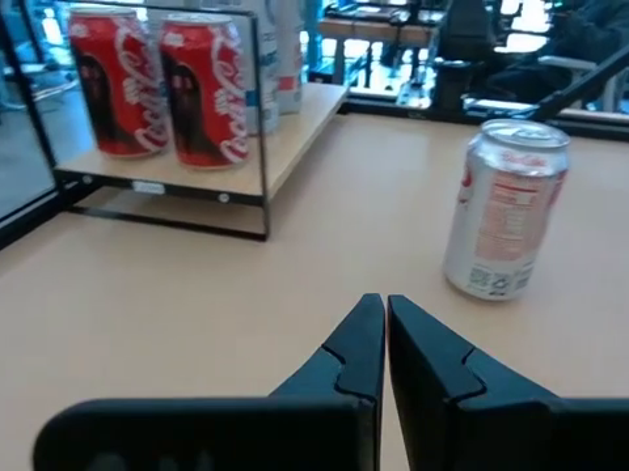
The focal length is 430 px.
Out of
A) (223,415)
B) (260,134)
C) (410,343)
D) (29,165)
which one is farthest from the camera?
(29,165)

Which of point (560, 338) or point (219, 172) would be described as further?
point (219, 172)

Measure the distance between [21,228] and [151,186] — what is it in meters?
0.118

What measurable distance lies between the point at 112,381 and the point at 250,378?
8.0 centimetres

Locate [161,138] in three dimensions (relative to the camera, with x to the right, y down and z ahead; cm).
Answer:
(-14.4, -9.3, 41.5)

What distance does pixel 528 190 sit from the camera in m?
0.258

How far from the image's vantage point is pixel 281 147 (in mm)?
453

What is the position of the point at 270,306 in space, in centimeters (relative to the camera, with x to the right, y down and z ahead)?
(-3.1, 5.2, 31.2)

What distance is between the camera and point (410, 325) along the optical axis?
84 millimetres

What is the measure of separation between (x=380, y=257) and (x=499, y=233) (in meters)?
0.114

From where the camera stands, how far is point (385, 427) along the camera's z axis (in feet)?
0.745

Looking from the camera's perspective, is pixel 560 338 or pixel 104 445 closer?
pixel 104 445

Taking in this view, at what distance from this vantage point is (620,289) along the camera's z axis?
0.331 metres

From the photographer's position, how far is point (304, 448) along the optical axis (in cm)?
3.6

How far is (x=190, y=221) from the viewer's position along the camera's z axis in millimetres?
411

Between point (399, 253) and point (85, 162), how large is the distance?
29.9 centimetres

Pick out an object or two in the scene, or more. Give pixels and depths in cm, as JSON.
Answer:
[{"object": "silver can", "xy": [506, 208], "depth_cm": 26.8}]

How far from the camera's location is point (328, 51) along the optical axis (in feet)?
8.523
